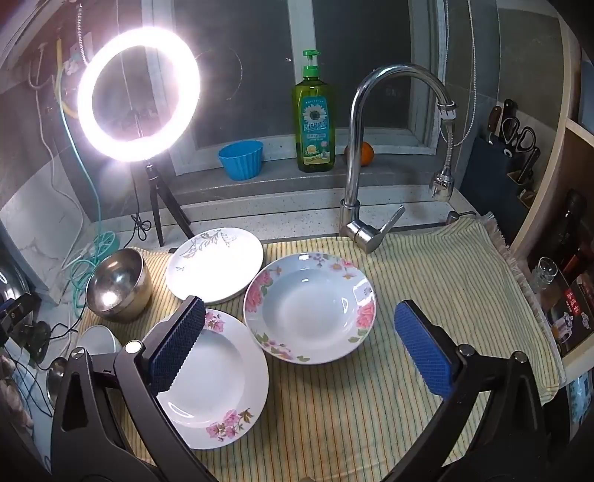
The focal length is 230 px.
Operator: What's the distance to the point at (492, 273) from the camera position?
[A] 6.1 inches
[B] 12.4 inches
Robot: [B] 12.4 inches
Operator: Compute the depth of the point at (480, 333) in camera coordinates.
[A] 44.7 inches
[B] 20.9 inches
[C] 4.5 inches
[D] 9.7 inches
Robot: [D] 9.7 inches
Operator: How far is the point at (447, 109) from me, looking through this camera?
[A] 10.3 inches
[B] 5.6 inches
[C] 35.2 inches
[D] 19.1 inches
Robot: [A] 10.3 inches
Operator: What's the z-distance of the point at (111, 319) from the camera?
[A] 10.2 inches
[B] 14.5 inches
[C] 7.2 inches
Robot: [A] 10.2 inches
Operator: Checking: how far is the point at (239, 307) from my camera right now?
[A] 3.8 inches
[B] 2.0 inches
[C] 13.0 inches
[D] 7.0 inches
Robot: [C] 13.0 inches
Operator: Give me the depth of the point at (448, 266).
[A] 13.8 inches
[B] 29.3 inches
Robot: [A] 13.8 inches
